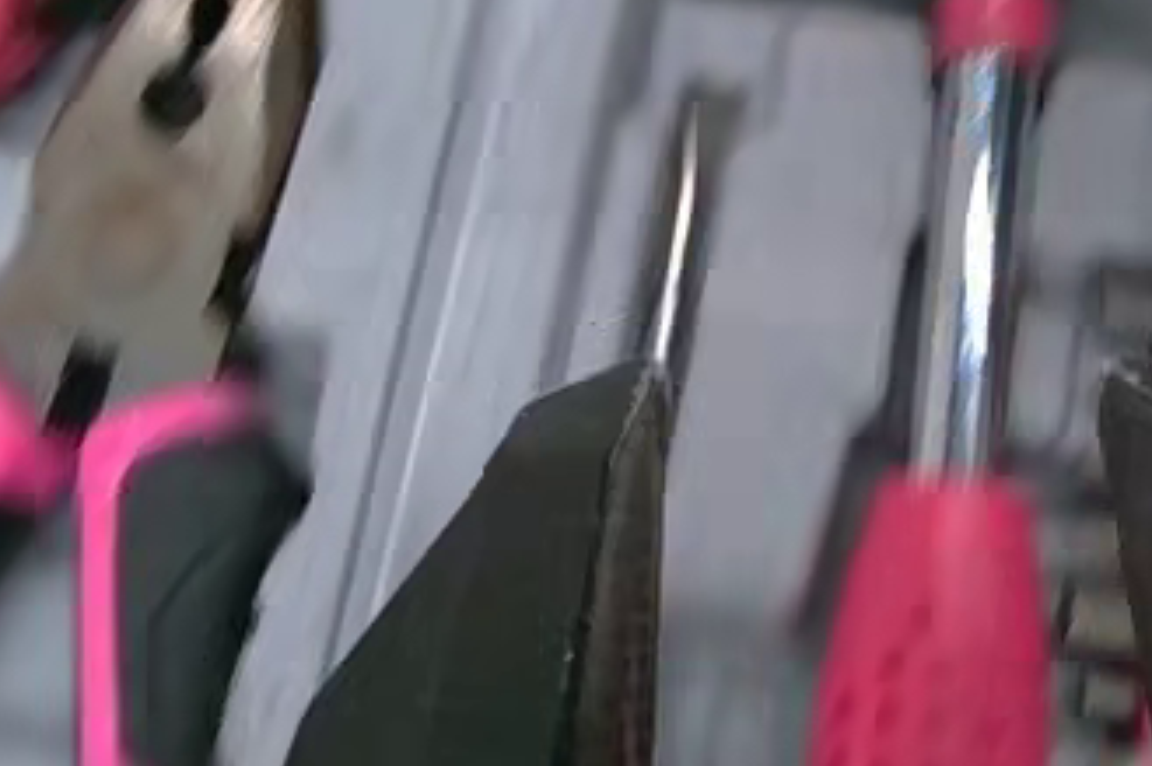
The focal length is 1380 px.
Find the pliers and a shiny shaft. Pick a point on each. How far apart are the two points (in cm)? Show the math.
Pliers: pixel (89, 383), depth ≈ 14.2 cm
Shiny shaft: pixel (985, 92), depth ≈ 14.2 cm
Difference in the image plane ≈ 9.7 cm
Depth difference = 14.2 − 14.2 = 0.0 cm
Distance = √(difference in the image plane² + depth difference²) = √(9.7² + 0.0²) = 9.7 cm
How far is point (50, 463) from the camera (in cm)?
13.7
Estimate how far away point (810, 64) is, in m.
0.14
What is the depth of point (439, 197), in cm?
14.1
